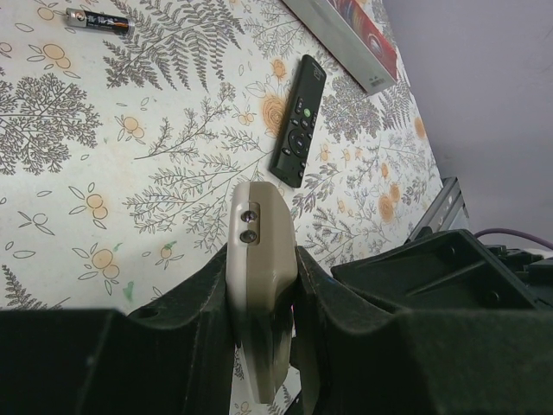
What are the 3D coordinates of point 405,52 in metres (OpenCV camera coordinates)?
(0.250, -0.291, 0.617)

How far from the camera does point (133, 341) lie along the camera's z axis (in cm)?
4.2

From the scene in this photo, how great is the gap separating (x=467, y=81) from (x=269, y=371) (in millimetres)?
631

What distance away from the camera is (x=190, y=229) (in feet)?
0.840

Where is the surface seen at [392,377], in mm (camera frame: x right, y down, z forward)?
(13, 18, 36)

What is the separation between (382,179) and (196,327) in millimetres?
450

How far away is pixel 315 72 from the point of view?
0.375 meters

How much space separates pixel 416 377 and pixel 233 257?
73 mm

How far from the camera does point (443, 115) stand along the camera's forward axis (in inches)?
24.67

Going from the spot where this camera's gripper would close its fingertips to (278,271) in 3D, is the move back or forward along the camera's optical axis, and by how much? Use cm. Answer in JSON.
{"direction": "back", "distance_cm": 5.2}

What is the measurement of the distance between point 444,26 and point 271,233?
0.634m

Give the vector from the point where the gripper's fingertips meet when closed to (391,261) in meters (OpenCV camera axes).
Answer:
(0.064, 0.008, 0.025)

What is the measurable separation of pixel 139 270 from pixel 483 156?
2.100 feet

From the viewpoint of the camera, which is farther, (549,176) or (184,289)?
(549,176)

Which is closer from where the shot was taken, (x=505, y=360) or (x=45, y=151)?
(x=505, y=360)

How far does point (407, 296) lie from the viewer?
158 millimetres

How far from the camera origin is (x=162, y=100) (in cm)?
25.5

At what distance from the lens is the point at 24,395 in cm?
2.9

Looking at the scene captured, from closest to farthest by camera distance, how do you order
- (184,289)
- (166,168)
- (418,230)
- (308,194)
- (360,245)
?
1. (184,289)
2. (166,168)
3. (308,194)
4. (360,245)
5. (418,230)

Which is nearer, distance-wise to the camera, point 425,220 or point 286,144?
point 286,144

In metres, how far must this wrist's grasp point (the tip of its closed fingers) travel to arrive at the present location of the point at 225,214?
0.136

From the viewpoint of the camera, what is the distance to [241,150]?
11.91 inches

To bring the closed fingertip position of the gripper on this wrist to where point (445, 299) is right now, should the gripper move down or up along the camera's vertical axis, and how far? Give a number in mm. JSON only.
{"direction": "down", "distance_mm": 25}

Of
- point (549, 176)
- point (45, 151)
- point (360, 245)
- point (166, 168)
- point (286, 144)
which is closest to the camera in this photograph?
point (45, 151)

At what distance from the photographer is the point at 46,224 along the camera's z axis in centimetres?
19.2

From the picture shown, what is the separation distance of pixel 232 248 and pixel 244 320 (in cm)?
2.2

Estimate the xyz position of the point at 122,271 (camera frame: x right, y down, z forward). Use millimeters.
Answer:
(-95, 39, 218)
